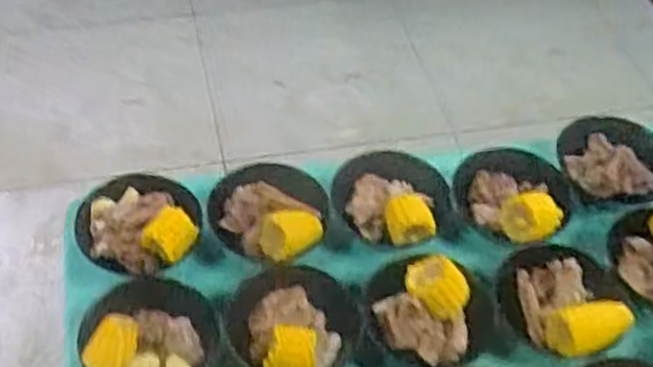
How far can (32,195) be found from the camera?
1649 mm

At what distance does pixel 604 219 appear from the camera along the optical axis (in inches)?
37.65

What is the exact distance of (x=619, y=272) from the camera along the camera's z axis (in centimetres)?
89.1

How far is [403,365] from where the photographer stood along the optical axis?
796 millimetres

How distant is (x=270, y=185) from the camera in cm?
87.1

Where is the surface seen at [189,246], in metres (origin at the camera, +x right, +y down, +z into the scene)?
(-0.148, 0.068, 0.818)

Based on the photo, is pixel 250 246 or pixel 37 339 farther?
pixel 37 339

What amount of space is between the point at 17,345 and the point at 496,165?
1039 millimetres

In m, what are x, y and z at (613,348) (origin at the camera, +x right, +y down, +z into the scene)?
(0.297, 0.172, 0.819)

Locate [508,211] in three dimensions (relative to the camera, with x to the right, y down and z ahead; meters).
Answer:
(0.210, 0.033, 0.913)

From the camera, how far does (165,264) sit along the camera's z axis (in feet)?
2.714

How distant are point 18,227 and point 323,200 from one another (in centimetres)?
97.1

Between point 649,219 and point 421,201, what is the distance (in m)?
0.274

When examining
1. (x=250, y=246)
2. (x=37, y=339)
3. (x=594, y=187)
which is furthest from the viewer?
(x=37, y=339)

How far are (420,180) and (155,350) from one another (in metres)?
0.387

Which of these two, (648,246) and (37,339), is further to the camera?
(37,339)

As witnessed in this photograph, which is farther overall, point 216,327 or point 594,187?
point 594,187

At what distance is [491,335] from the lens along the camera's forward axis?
2.859 ft

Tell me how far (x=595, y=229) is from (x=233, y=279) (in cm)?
44.3

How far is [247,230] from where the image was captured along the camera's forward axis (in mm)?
852

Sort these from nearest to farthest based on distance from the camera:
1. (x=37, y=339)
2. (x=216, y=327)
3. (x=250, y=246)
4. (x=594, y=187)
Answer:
(x=216, y=327) < (x=250, y=246) < (x=594, y=187) < (x=37, y=339)

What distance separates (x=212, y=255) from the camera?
854 millimetres

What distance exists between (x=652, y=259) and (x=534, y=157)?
17.7 centimetres
